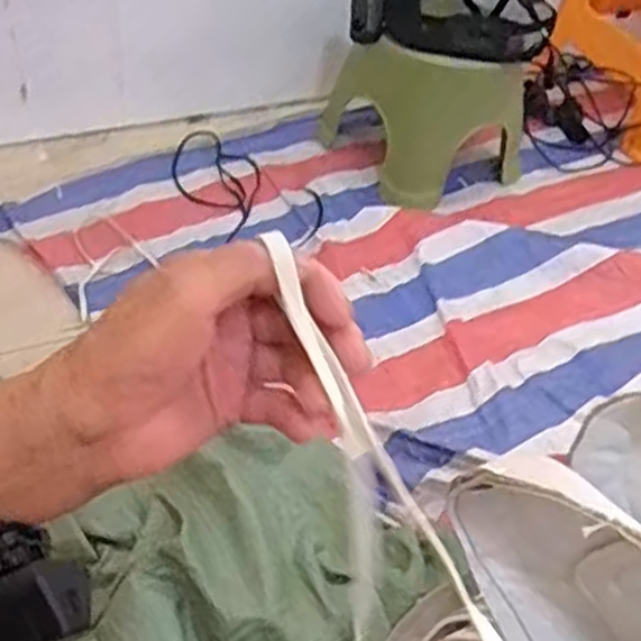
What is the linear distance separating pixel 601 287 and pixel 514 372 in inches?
10.01

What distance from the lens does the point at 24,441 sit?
1.002 feet

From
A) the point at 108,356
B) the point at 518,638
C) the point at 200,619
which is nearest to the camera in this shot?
the point at 108,356

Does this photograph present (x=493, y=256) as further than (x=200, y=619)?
Yes

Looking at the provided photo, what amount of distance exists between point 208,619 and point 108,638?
10.1 cm

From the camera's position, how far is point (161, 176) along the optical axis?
159.9 centimetres

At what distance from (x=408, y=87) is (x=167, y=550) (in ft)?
3.293

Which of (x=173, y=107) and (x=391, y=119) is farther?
(x=173, y=107)

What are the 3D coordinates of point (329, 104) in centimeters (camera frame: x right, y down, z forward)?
(1.6, -41.8, 171.1)

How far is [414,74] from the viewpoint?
1.537 metres

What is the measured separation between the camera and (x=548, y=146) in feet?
5.788

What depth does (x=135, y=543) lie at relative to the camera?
0.881m

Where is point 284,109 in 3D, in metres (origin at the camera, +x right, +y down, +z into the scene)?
(-0.075, -0.428, 1.780)

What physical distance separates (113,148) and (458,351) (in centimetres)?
85.5

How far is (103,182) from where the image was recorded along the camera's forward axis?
159.6 cm

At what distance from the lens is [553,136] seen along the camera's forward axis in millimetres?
1839

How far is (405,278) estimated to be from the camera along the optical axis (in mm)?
1363

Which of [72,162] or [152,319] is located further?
[72,162]

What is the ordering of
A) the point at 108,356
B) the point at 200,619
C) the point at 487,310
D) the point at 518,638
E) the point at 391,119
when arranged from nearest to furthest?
the point at 108,356 → the point at 518,638 → the point at 200,619 → the point at 487,310 → the point at 391,119

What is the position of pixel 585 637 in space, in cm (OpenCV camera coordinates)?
(12.9, 15.4, 42.3)

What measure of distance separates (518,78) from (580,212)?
0.873ft

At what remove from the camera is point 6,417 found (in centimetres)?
30.5

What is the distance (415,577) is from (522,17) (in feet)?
3.189
